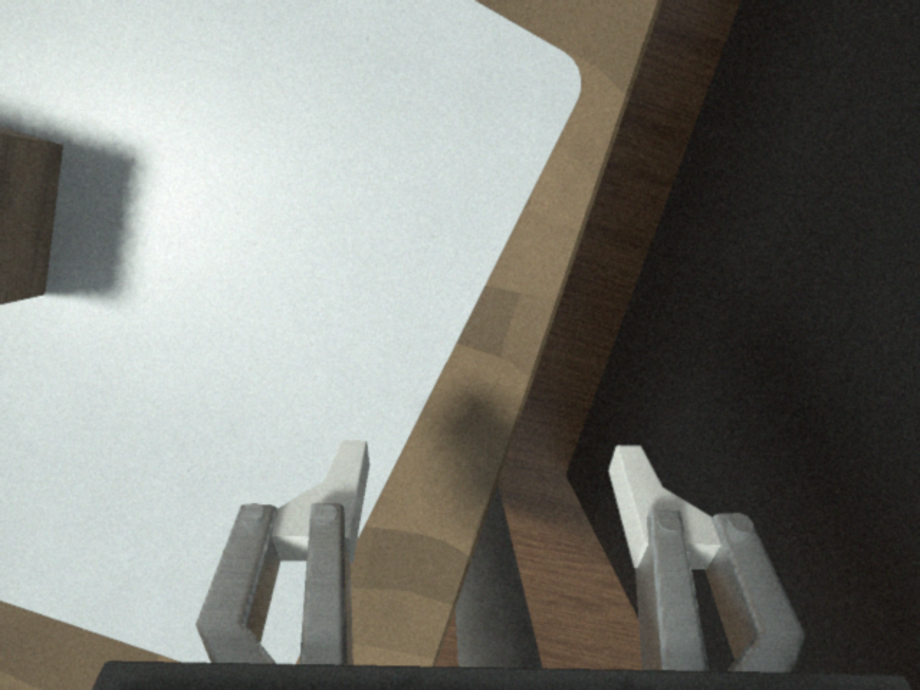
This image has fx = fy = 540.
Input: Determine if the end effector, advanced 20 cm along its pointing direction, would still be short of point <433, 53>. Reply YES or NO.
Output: NO
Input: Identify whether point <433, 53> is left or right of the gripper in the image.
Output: It's left for point <433, 53>.
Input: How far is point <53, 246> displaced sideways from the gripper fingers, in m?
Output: For point <53, 246>: 0.134 m to the left.
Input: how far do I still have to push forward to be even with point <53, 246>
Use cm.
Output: Point <53, 246>: 6.2 cm.
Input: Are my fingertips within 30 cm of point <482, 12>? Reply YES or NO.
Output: YES
